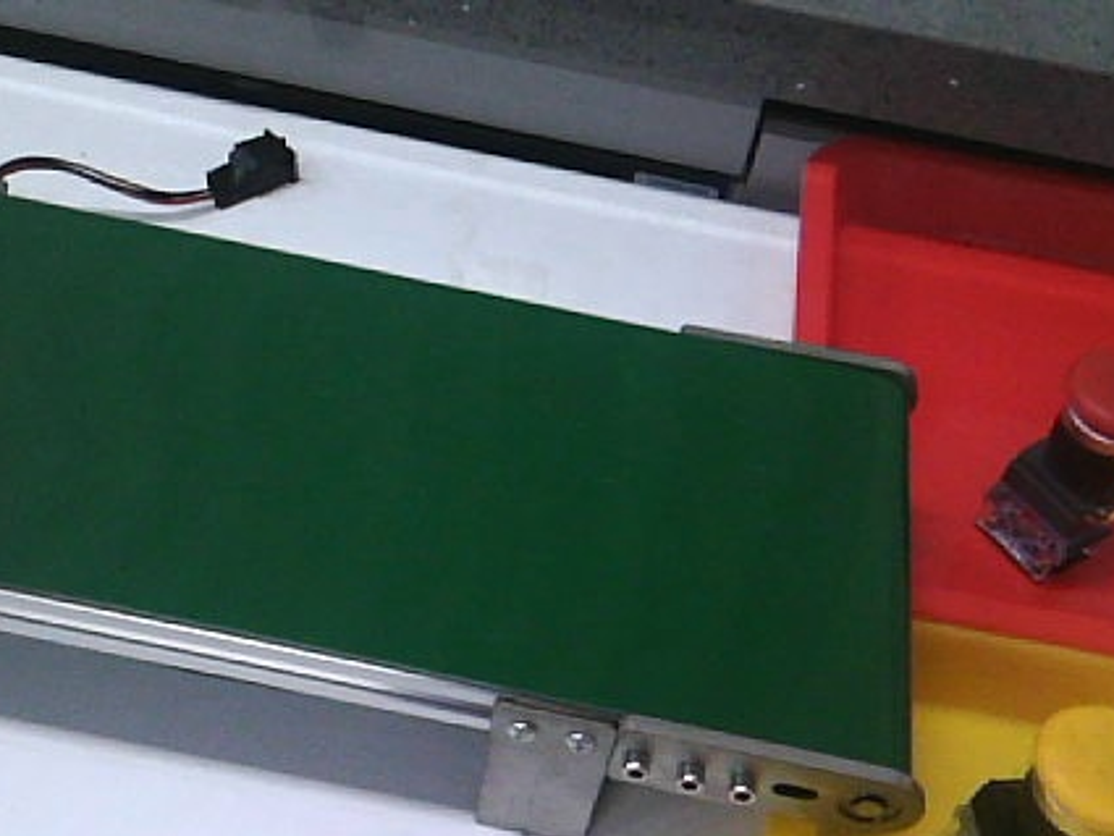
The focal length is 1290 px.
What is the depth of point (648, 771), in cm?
33.9
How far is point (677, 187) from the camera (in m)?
0.58
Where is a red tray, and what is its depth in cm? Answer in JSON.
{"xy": [971, 268], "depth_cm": 56.3}
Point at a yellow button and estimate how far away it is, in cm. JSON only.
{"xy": [1110, 784], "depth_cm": 32.8}
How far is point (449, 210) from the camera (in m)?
0.56
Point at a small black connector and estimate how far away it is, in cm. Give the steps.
Position in the image: (260, 163)
Edges: (209, 184), (291, 151)
Size in the image = √((291 − 209)² + (184 − 151)²) = 88 px
True size ≈ 3.8 cm
Distance from the camera = focal length × true size ÷ size in the image = 1290 × 3.8 ÷ 88 = 55.7 cm
